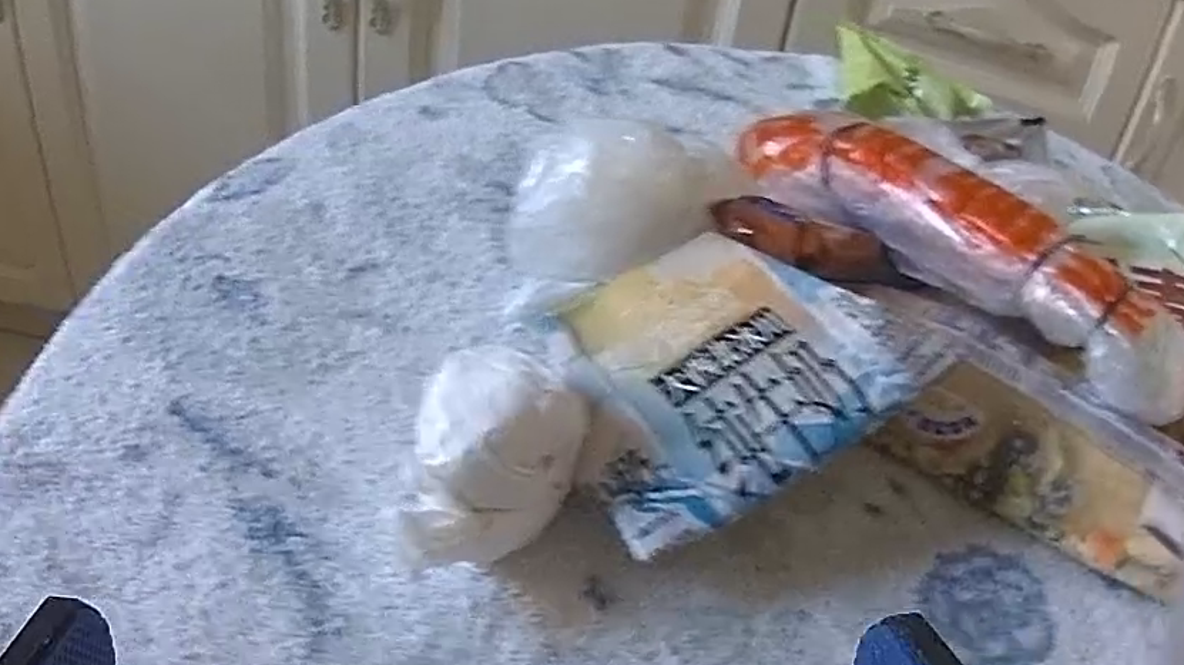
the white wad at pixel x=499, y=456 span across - 38 mm
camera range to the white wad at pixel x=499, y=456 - 188 mm
